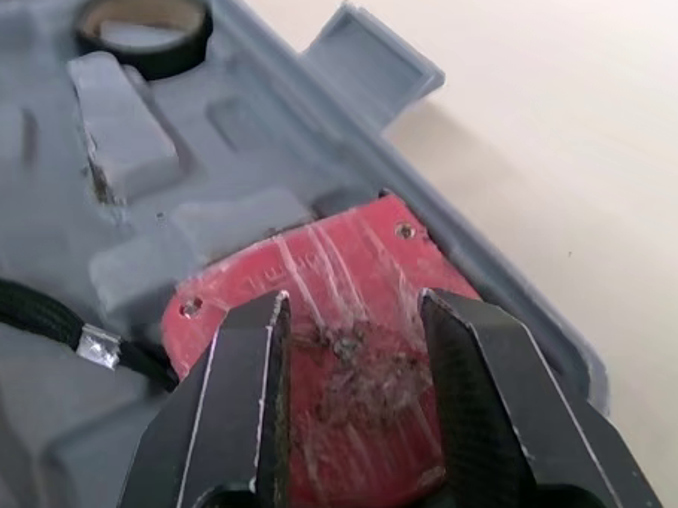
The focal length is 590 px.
**Question:** Is pixel (63, 33) more in the foreground than pixel (230, 453)? (yes/no)
**Answer:** no

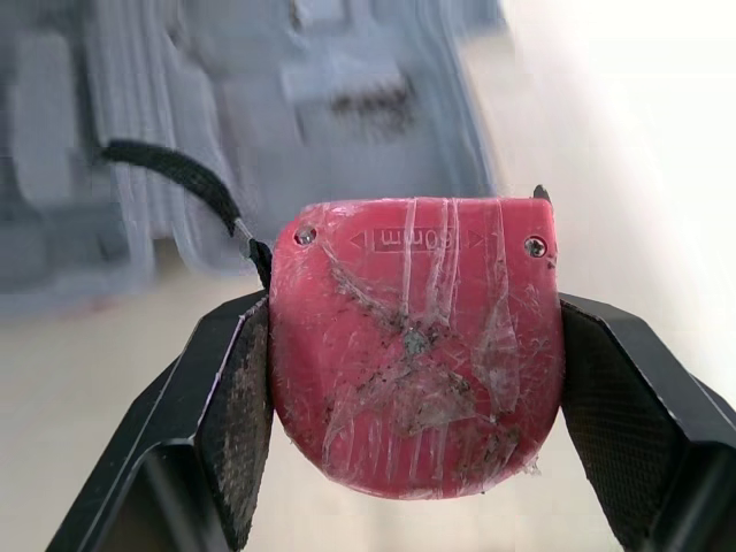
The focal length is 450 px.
**Question:** Is pixel (610, 518) more in the foreground than pixel (152, 271)? (yes/no)
**Answer:** yes

